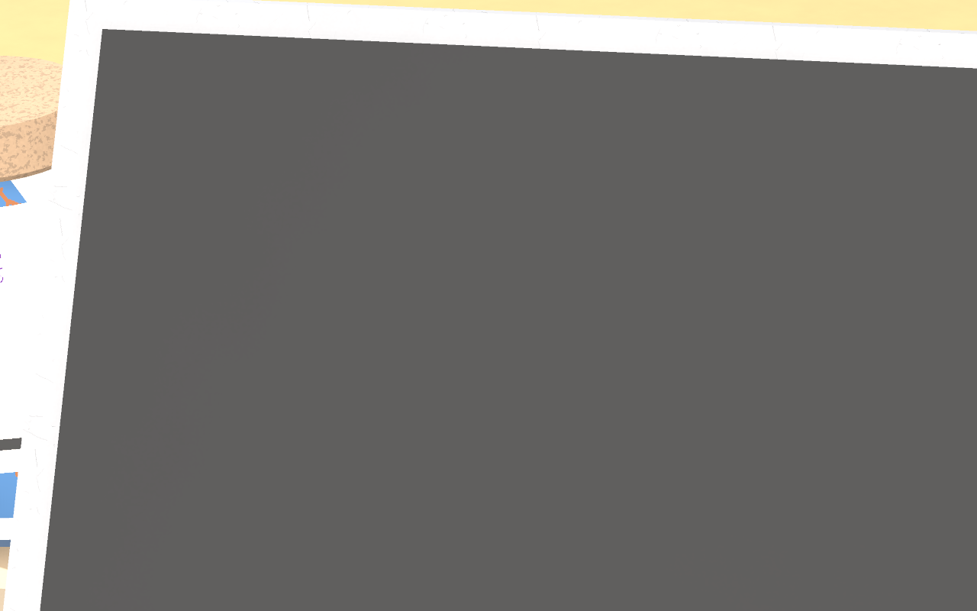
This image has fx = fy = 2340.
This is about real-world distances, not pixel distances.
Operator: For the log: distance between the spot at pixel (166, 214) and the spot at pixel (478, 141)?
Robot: ~7.5 cm
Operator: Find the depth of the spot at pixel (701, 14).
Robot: ~308.6 cm
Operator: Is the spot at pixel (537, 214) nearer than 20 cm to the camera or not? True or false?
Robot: False
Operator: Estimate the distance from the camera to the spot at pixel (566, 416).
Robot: ~52.8 cm
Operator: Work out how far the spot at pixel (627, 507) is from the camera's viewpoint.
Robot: ~52.3 cm
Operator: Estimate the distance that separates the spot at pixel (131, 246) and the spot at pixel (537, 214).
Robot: ~9.6 cm
